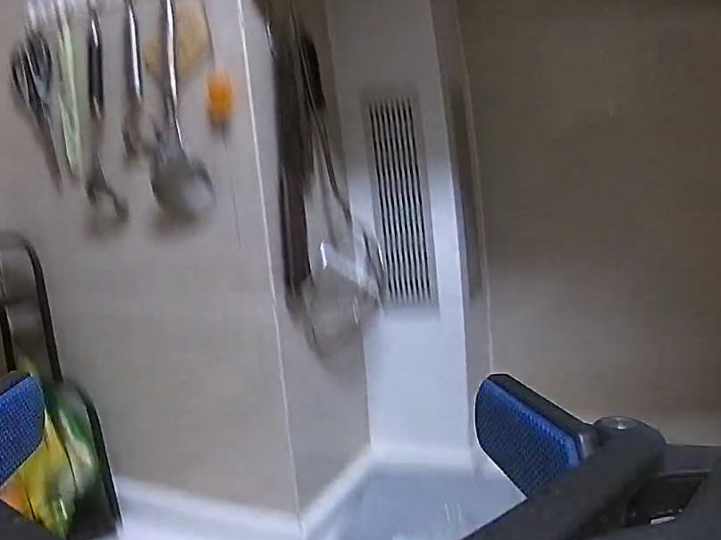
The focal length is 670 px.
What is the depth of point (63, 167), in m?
0.861
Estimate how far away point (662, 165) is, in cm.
81.8
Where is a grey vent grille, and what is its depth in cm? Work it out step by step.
Pixel: (395, 137)
Edge pixels: (390, 96), (412, 304)
Apparent size = √((412 - 390)² + (304 - 96)²) = 209 px
Physical size ≈ 28.1 cm
Distance from the camera = focal length × physical size / apparent size = 670 × 28.1 / 209 = 90.1 cm
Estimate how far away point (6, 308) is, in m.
0.948
